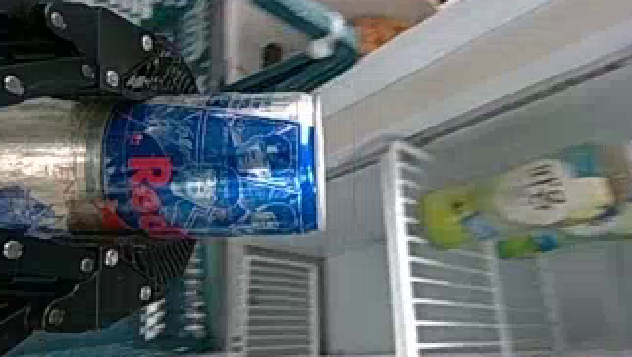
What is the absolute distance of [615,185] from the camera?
27.1cm

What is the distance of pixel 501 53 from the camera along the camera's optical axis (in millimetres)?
284

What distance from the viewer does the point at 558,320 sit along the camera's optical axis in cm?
54.1

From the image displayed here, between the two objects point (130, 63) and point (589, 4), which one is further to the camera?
point (589, 4)

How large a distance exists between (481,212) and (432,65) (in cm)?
12.0

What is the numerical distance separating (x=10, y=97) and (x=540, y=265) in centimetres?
60.9

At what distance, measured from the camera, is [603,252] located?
1.719 ft

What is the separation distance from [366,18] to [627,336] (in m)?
1.046

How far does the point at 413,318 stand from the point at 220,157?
23.8cm

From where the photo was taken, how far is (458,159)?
43.7 centimetres

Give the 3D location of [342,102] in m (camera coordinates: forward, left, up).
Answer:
(0.351, -0.022, 0.063)

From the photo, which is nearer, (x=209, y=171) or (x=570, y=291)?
(x=209, y=171)

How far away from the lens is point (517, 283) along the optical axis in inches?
21.21

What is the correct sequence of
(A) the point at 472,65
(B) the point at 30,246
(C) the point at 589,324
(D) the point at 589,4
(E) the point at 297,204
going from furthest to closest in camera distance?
(C) the point at 589,324 > (A) the point at 472,65 > (D) the point at 589,4 > (E) the point at 297,204 > (B) the point at 30,246

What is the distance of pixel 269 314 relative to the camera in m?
0.809

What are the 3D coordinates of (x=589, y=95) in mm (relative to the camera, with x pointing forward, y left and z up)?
(329, -220, 67)

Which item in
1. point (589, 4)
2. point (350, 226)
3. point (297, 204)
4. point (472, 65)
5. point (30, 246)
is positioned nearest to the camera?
point (30, 246)

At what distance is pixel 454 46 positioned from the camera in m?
0.282

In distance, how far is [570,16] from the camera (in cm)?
25.0

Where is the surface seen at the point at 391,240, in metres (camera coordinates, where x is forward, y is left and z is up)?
(0.350, -0.062, -0.051)

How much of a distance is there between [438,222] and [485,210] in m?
0.042

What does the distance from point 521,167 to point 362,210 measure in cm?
30.6

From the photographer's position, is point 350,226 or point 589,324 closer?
point 589,324
